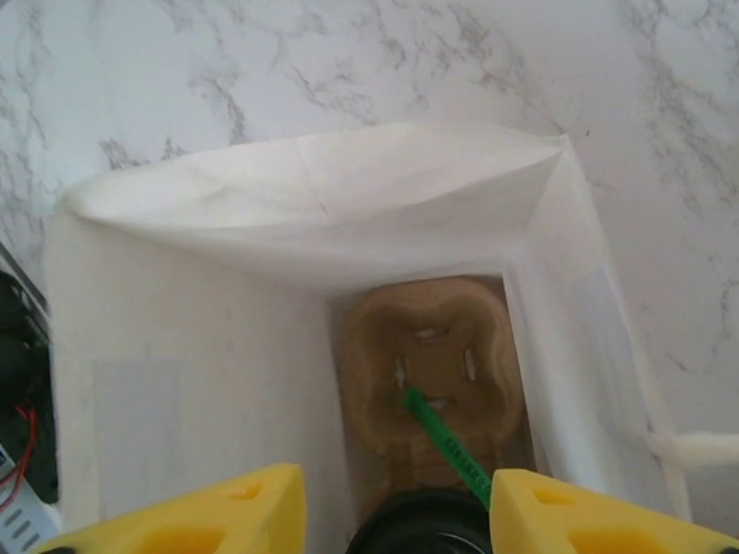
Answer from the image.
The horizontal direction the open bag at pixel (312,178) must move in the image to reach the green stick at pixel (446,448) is right.
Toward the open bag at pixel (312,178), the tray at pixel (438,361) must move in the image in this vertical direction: up.
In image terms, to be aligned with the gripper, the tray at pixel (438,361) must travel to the left.
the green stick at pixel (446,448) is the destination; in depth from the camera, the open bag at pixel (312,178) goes farther
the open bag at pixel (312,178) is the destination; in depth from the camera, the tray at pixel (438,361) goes closer
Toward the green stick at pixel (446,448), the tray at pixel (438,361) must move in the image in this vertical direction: down.
